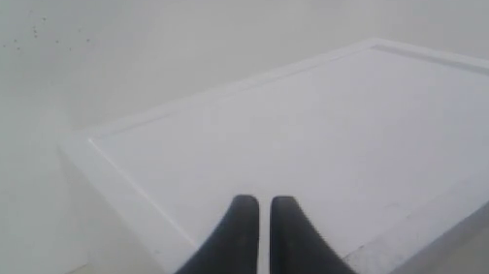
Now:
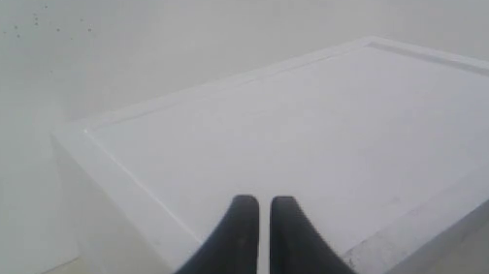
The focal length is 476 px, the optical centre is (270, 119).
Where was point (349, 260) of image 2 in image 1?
[348, 264]
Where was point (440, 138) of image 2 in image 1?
[437, 140]
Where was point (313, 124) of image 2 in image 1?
[312, 128]
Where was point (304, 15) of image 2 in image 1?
[301, 19]
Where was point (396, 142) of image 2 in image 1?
[394, 145]
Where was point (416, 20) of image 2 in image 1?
[415, 21]
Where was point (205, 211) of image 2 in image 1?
[204, 219]
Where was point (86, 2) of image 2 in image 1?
[84, 13]
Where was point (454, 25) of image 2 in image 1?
[453, 24]
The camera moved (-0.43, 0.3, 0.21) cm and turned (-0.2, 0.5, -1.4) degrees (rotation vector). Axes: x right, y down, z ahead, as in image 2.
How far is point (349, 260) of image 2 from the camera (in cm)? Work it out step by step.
Match in image 1: (348, 264)
Lens distortion: small
Corrected for the turn = (348, 264) rotated by (0.2, -0.5, 1.4) degrees = (340, 264)
Parallax in x = 340 − 349 = -9 px, too small to triangulate
Depth by eye ≈ 22.0 cm
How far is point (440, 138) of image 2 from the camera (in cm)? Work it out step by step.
Match in image 1: (437, 140)
Lens distortion: small
Corrected for the turn = (437, 140) rotated by (0.2, -0.5, 1.4) degrees = (432, 142)
Parallax in x = 432 − 440 = -8 px, too small to triangulate
Depth by eye ≈ 32.9 cm
